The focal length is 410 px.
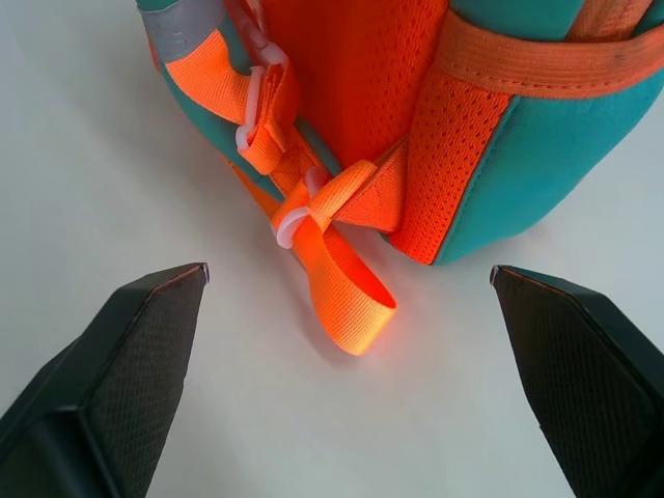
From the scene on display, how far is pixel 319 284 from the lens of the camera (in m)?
0.145

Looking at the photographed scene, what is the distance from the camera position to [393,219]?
146mm

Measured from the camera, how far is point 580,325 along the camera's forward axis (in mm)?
69

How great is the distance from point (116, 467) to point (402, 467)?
11.1cm

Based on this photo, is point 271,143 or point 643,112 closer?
point 643,112

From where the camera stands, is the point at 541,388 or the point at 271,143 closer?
the point at 541,388

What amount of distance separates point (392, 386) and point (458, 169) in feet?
0.286

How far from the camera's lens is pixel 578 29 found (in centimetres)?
8.6

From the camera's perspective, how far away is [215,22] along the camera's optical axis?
0.436 ft

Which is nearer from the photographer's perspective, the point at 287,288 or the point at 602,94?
the point at 602,94

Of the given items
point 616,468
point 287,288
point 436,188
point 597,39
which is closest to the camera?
point 616,468

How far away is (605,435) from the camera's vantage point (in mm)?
63

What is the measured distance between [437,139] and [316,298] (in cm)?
6.7

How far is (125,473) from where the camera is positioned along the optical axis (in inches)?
2.42

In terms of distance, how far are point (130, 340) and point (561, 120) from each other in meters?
0.105

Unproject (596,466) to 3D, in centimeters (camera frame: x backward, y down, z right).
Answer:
(-6.4, 3.5, 4.3)

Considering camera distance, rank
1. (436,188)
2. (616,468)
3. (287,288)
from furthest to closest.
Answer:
(287,288) → (436,188) → (616,468)

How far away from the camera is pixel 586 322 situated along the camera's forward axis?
0.068 meters

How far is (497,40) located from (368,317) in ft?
0.290

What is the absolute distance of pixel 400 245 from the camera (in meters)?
0.154

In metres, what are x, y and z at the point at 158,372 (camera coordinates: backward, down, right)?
(-0.073, 0.022, -0.030)

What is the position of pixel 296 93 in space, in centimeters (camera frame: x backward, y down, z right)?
(-15.7, -5.9, -1.2)
